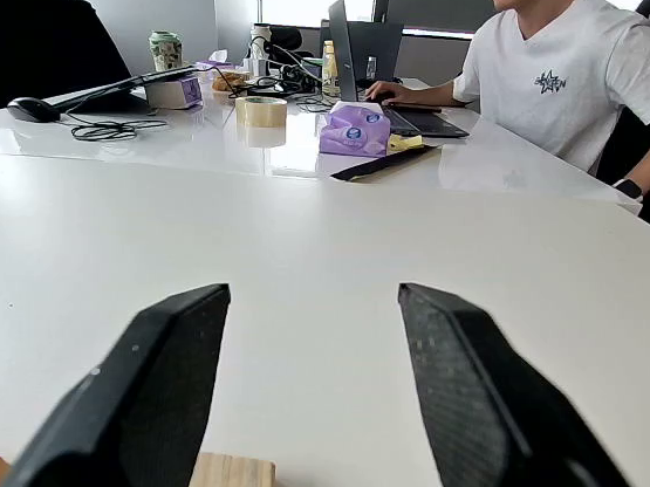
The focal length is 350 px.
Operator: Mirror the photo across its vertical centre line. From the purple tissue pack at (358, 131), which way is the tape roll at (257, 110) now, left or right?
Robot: Right
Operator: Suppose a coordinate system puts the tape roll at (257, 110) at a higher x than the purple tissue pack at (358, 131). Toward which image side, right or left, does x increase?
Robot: Left
